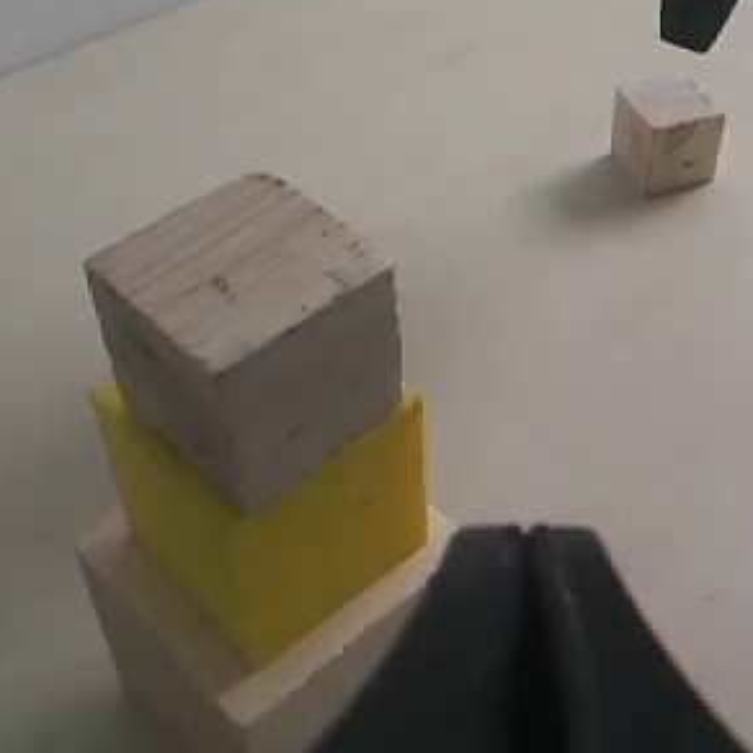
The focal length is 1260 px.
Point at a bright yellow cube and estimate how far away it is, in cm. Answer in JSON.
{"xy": [266, 573], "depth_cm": 31.1}
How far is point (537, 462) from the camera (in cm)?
49.1
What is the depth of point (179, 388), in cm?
27.7
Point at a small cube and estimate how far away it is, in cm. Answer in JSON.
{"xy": [251, 328], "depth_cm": 26.7}
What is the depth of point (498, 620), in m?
0.10
